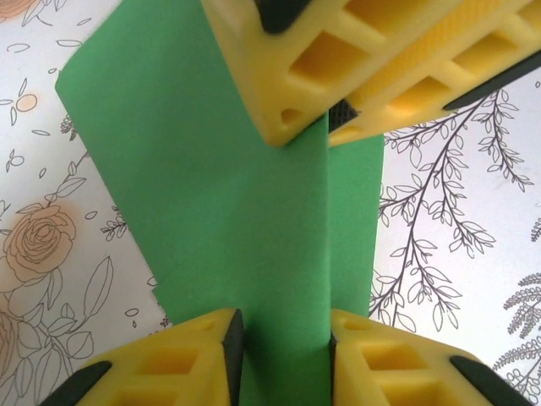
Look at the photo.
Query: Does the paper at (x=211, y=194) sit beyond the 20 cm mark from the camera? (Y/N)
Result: N
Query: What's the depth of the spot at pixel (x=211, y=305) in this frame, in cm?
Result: Estimated at 10.2 cm.
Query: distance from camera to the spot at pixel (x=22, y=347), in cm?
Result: Around 10.8 cm.
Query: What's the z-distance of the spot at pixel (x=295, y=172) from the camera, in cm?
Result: 7.9 cm from the camera.
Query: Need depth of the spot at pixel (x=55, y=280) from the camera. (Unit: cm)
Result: Approximately 11.5 cm.
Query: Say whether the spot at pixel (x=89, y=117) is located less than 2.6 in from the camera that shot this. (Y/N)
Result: N
